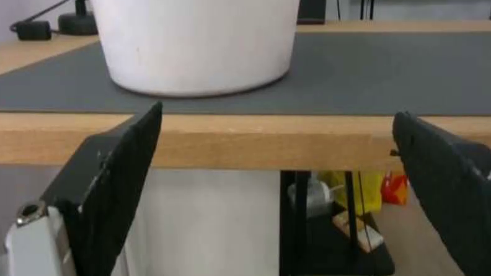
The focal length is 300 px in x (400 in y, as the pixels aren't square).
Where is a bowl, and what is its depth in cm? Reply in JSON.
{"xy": [195, 15], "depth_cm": 25.0}
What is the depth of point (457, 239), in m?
0.090
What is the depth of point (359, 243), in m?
1.236
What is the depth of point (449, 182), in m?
0.092
